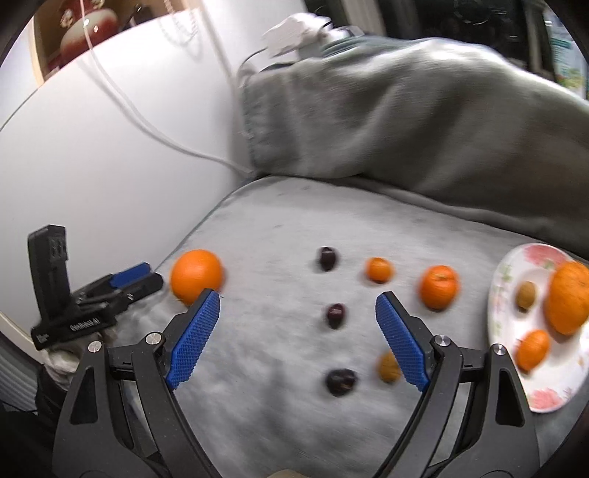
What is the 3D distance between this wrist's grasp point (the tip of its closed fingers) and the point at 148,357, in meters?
0.089

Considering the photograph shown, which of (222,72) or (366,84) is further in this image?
(222,72)

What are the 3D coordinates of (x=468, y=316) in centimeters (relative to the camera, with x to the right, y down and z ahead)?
(16.5, 8.1, 16.0)

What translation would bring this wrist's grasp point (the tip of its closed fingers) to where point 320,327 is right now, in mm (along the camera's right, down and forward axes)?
(23, 57, 78)

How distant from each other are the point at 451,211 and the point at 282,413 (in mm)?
306

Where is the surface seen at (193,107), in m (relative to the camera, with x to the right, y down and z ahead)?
(-0.180, -0.219, 0.324)

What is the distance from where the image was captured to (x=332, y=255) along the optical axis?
0.246 m

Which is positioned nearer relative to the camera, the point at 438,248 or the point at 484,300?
the point at 484,300

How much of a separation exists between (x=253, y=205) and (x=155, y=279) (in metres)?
0.229

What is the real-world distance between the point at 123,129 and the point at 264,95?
9.31 inches

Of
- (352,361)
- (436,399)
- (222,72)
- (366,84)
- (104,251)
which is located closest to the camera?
(436,399)

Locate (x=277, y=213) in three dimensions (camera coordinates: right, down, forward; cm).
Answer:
(-2.9, -2.9, 35.0)

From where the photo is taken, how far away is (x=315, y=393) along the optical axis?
6.24 inches

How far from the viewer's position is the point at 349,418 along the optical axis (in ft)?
0.441

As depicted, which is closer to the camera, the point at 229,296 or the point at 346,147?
the point at 229,296

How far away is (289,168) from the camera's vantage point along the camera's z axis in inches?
15.61

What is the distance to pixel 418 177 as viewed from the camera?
27.4 cm

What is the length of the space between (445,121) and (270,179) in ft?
1.031

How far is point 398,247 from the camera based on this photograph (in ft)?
0.798

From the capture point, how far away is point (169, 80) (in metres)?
0.270

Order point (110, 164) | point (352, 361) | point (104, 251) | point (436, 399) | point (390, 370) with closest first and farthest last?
point (436, 399)
point (390, 370)
point (352, 361)
point (110, 164)
point (104, 251)

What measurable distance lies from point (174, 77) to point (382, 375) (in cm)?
48.2

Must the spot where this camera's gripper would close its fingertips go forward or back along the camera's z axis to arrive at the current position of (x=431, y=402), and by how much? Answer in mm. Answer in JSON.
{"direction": "back", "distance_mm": 88}

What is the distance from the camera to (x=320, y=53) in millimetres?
231

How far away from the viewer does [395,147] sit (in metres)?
0.249

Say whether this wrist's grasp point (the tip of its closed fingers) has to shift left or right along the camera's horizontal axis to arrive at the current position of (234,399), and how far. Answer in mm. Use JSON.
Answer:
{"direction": "left", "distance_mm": 60}

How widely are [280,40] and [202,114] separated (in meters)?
0.187
